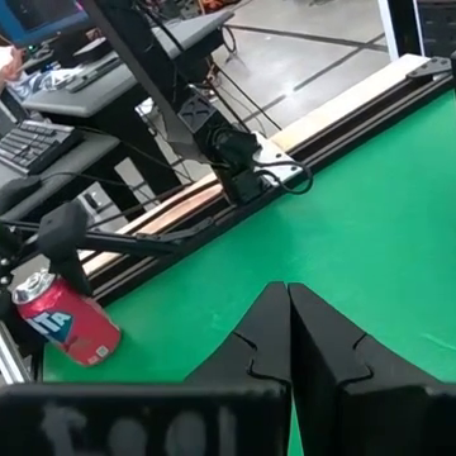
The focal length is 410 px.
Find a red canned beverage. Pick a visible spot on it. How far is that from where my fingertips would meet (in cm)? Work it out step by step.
Where the fingertips would meet: at (287, 299), depth ≈ 10.9 cm
Red canned beverage: at (63, 316), depth ≈ 44.3 cm
Ahead = object depth - fingertip depth = 44.3 - 10.9 = 33.4 cm
Right of the fingertips ≈ -20.9 cm
Down from the fingertips ≈ 7.5 cm
Total distance = √(ahead² + right² + down²) = √(33.4² + (-20.9)² + 7.5²) = 40.1 cm
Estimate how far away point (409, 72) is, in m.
0.665
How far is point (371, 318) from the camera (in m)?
0.390
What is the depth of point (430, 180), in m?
0.493
